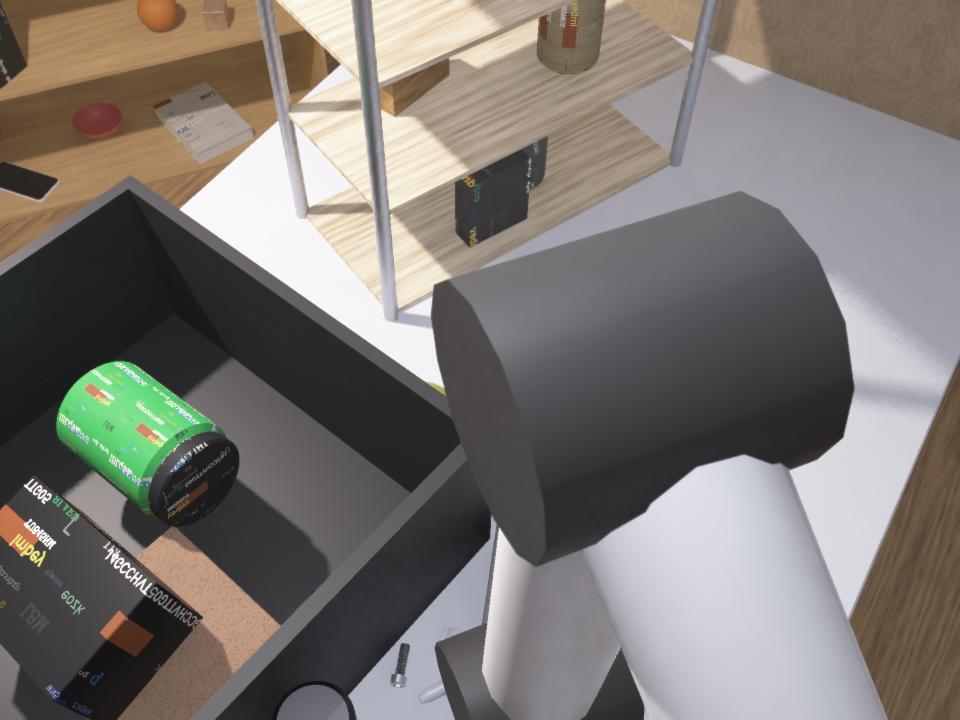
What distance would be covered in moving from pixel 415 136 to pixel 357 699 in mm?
495

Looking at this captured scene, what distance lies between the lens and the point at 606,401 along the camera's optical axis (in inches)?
10.01

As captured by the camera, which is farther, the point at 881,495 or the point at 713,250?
the point at 881,495

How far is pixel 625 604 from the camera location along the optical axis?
0.288 metres

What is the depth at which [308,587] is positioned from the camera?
0.819 m

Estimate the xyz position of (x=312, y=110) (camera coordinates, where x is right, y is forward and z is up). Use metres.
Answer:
(-0.158, 0.958, 0.236)

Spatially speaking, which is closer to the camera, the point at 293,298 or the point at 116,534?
the point at 293,298

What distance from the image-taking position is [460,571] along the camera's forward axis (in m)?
0.836

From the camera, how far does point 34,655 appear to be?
65.8 centimetres

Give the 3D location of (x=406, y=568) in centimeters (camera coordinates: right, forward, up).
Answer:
(-5.2, 72.4, -14.9)

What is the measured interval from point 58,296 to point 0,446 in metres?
0.152

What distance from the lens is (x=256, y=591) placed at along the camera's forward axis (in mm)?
820

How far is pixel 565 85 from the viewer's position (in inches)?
38.74

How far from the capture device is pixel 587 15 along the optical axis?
936 mm

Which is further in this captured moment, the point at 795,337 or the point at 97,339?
the point at 97,339

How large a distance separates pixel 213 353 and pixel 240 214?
185mm

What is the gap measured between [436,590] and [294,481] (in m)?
0.164
